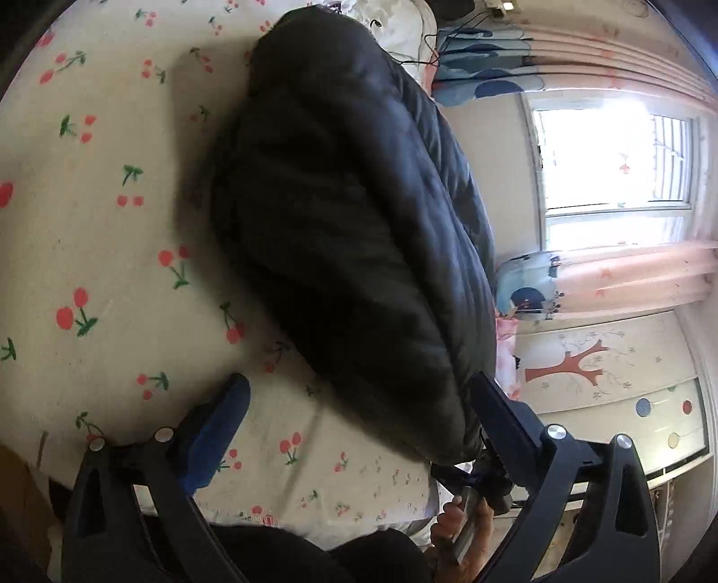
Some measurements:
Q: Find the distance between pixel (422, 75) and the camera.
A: 63.6 cm.
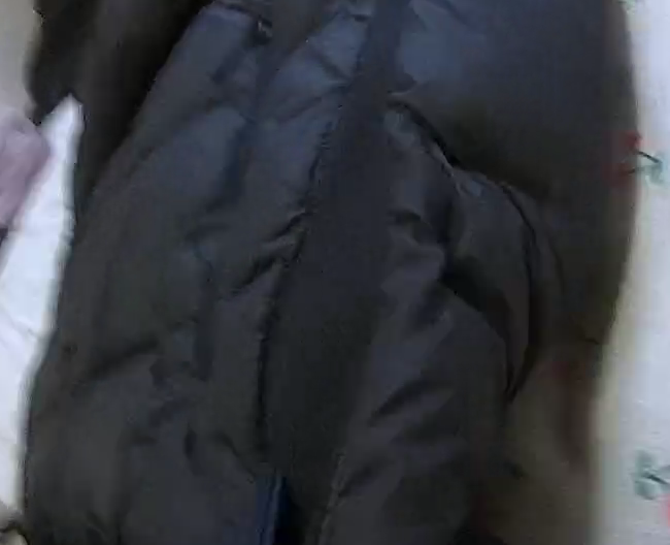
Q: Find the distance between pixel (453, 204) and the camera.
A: 11.1 cm.
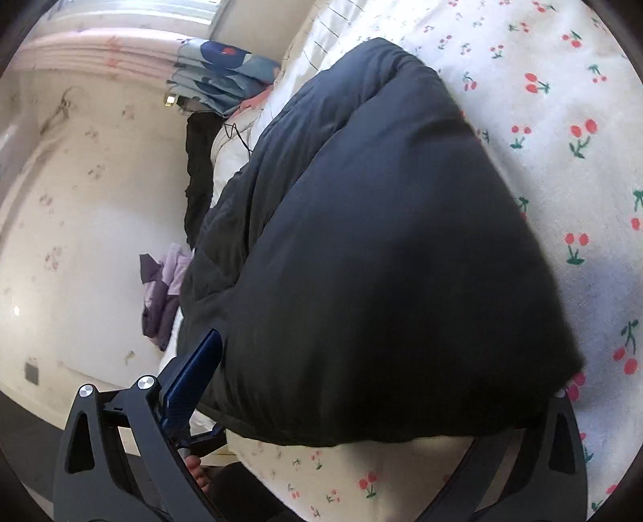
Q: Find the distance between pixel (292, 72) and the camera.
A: 64.8 cm.
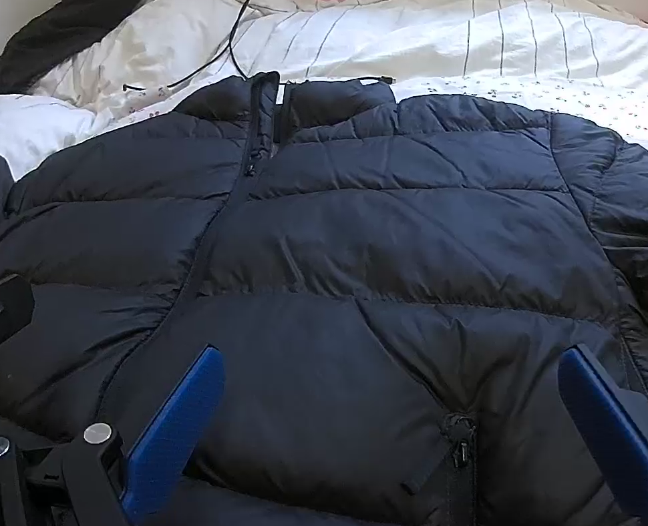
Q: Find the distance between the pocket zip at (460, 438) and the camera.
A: 17.4 cm.
